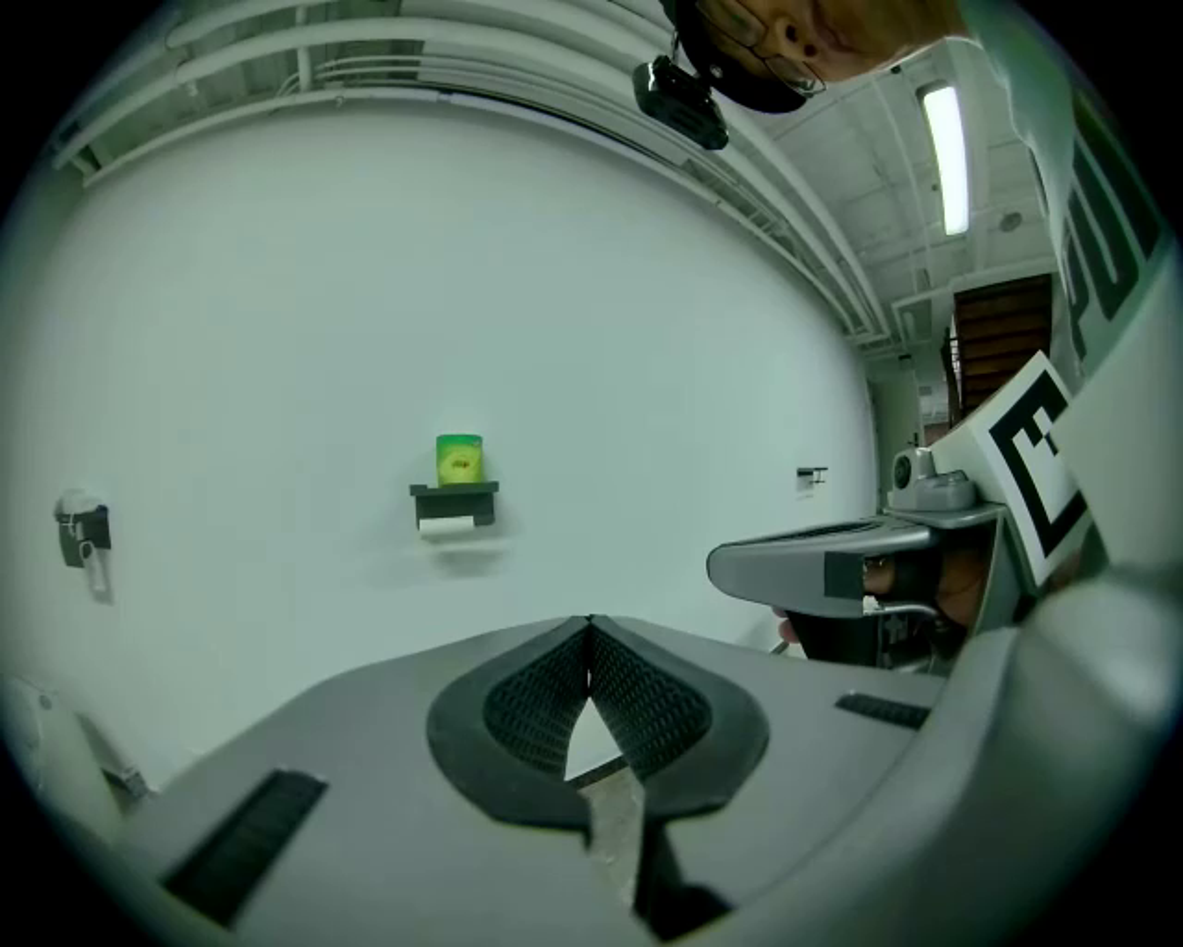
Operator: Would you mind estimating how wide the green roll is?
A: 3 in
B: 2 in
Robot: A
Operator: What distance separates the green roll from the camera?
A: 90 in
B: 42 in
C: 20 in
Robot: C
